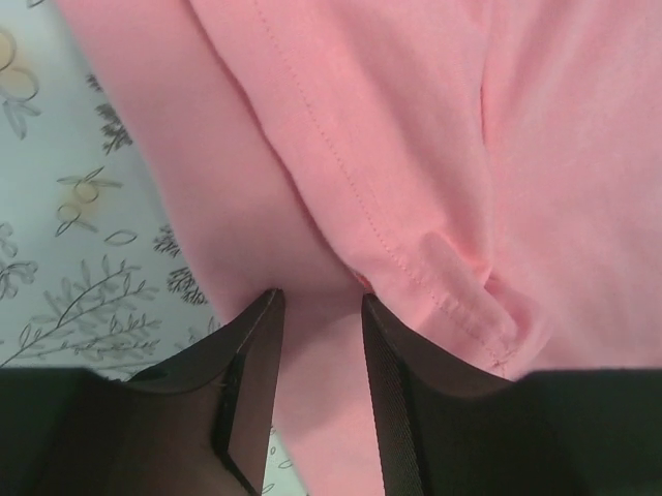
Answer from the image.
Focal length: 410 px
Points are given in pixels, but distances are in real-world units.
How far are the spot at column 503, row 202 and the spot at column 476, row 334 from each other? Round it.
Roughly 2 in.
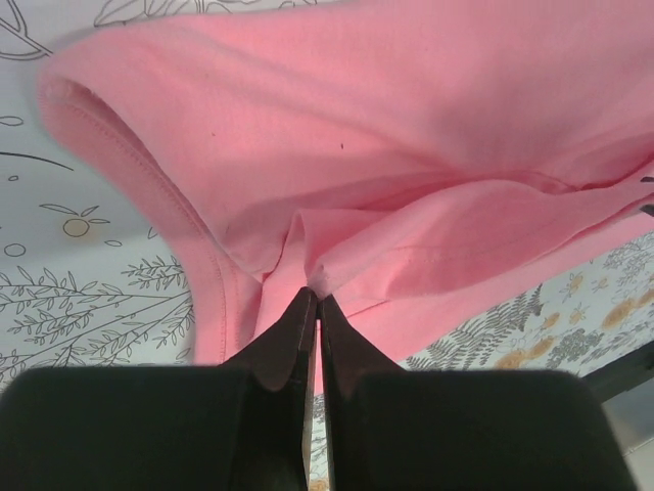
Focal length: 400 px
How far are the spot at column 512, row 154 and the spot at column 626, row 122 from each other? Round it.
Roughly 3 in.
